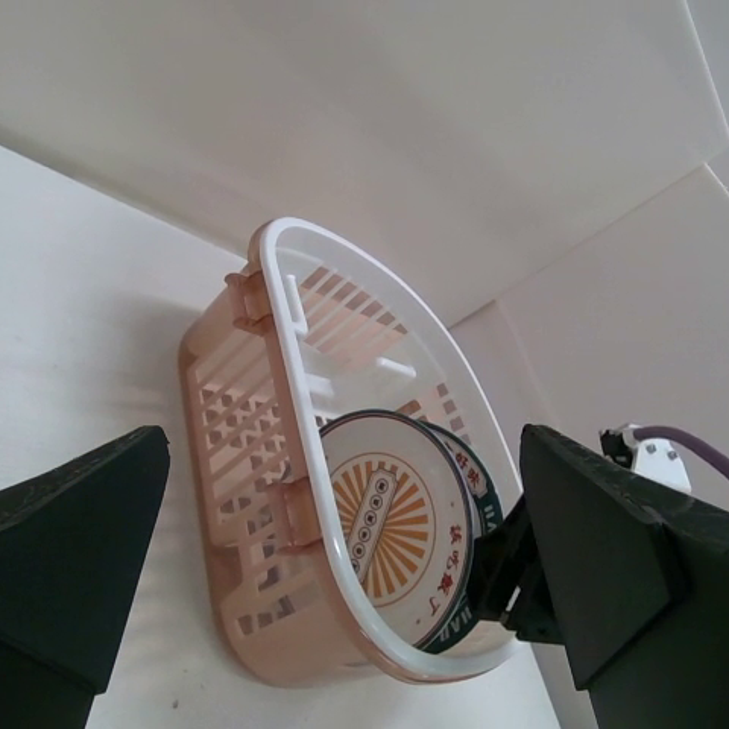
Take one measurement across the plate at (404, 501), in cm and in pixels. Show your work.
Actual span ~ 17.2 cm
Opposite edges: (381, 411), (437, 633)
Apparent span = sqrt((437 - 381)**2 + (633 - 411)**2) = 229 px
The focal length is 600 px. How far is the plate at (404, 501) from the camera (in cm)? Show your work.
Depth = focal length * actual span / apparent span = 600 * 17.2 / 229 = 45.1 cm
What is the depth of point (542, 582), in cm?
37.1
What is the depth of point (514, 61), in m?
0.619
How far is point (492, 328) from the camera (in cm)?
102.2
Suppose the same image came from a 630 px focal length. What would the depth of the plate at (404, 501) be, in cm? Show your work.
Depth = focal length * actual span / apparent span = 630 * 17.2 / 229 = 47.3 cm
